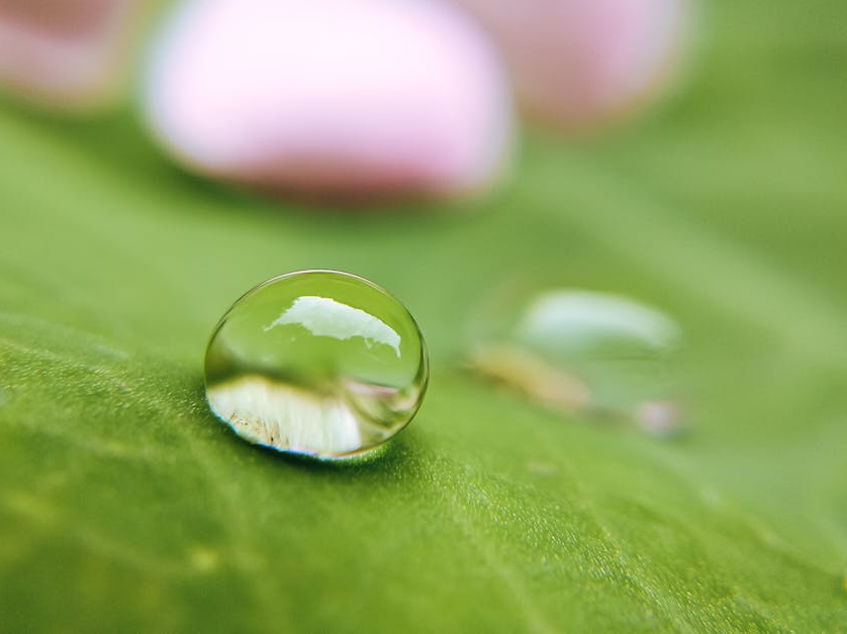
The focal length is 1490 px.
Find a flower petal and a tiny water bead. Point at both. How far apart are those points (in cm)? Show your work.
Flower petal: pixel (325, 73), depth ≈ 5.2 cm
Tiny water bead: pixel (316, 365), depth ≈ 3.5 cm
Difference in the image plane ≈ 0.9 cm
Depth difference = 5.2 − 3.5 = 1.7 cm
Straight-line distance = √(difference in the image plane² + depth difference²) = √(0.9² + 1.7²) = 1.9 cm
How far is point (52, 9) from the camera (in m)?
0.055
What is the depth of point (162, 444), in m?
0.033
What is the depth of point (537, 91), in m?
0.060
